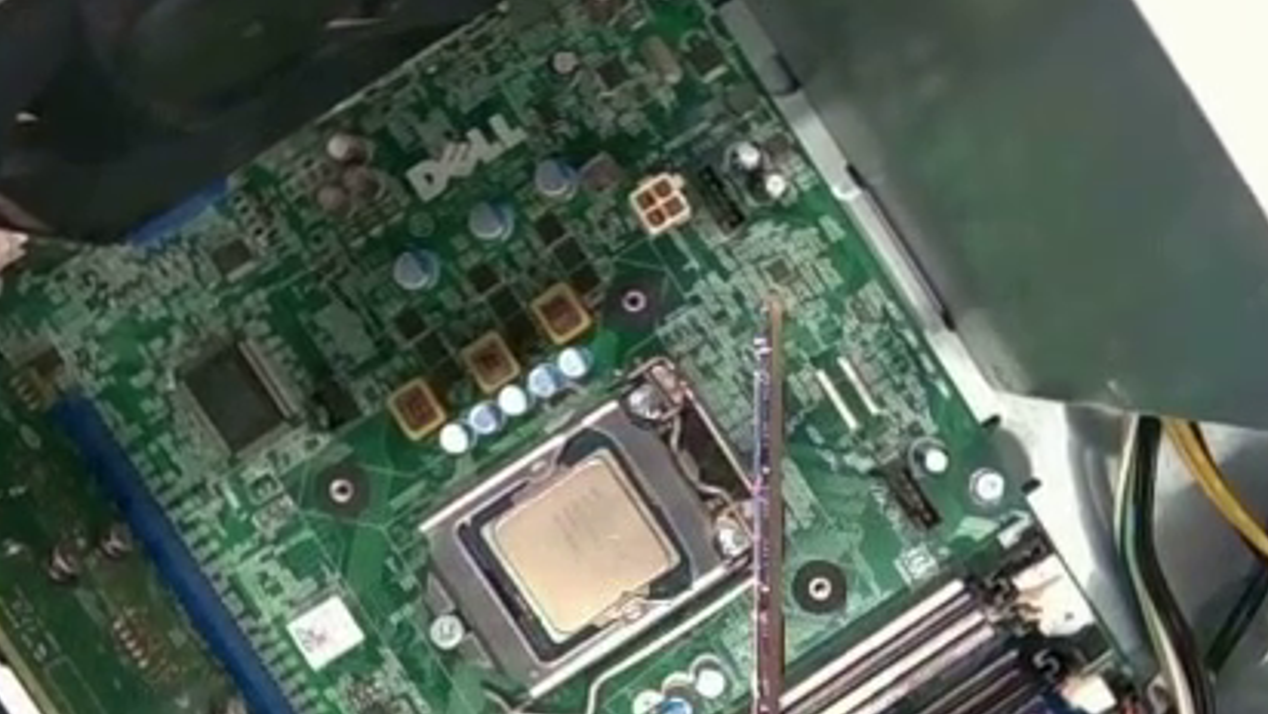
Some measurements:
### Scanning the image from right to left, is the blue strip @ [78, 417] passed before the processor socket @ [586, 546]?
no

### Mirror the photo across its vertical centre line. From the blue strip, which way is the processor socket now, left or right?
left

